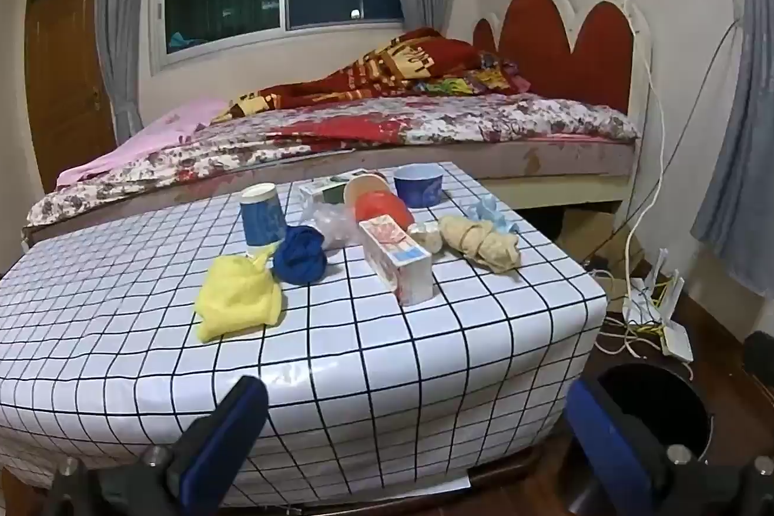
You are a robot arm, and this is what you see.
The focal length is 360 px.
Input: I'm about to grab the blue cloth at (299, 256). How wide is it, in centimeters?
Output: 5.7 cm
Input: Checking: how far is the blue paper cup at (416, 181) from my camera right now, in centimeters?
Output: 52.0 cm
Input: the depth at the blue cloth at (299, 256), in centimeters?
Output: 36.7 cm
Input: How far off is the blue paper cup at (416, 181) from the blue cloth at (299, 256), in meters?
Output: 0.231 m
